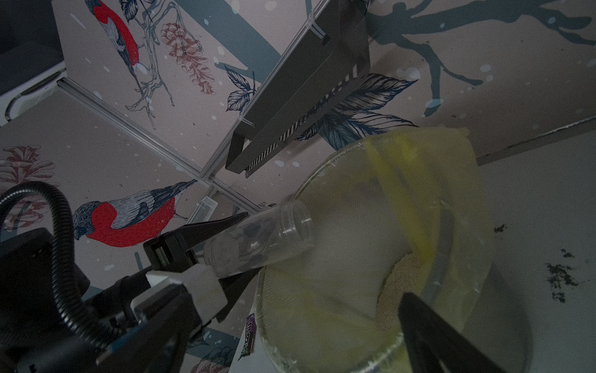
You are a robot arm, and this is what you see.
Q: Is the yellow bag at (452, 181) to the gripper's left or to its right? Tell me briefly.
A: Right, I think.
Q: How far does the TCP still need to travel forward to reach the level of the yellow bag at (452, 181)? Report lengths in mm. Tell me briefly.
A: Looks like 84 millimetres.
